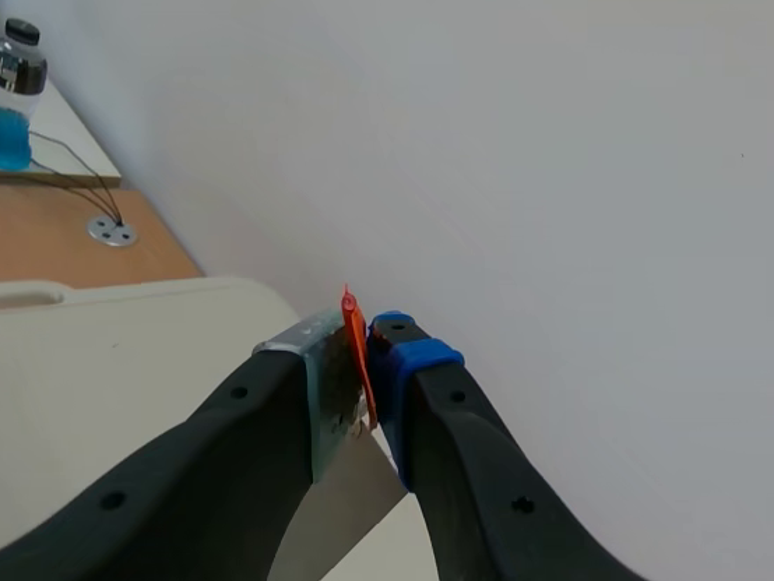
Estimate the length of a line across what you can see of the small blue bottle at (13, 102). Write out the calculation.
Physical span ~ 22.8 cm
Edge pixels: (5, 169), (23, 21)
Span in pixels = sqrt((23 - 5)**2 + (169 - 21)**2) = 149 px
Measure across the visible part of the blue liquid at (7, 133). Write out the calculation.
Physical span ~ 9.2 cm
Edge pixels: (1, 168), (12, 111)
Span in pixels = sqrt((12 - 1)**2 + (168 - 111)**2) = 58 px
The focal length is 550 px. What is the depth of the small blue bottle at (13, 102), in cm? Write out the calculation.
Distance from the camera = focal length * physical span / span in pixels = 550 * 22.8 / 149 = 84.2 cm
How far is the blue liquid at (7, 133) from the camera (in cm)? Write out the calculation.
Distance from the camera = focal length * physical span / span in pixels = 550 * 9.2 / 58 = 87.2 cm
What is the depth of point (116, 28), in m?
0.956
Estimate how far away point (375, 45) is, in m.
0.655
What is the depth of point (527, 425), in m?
0.618
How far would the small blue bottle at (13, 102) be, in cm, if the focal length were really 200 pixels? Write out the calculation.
Distance from the camera = focal length * physical span / span in pixels = 200 * 22.8 / 149 = 30.6 cm
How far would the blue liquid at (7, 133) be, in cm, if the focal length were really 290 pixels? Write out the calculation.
Distance from the camera = focal length * physical span / span in pixels = 290 * 9.2 / 58 = 46.0 cm
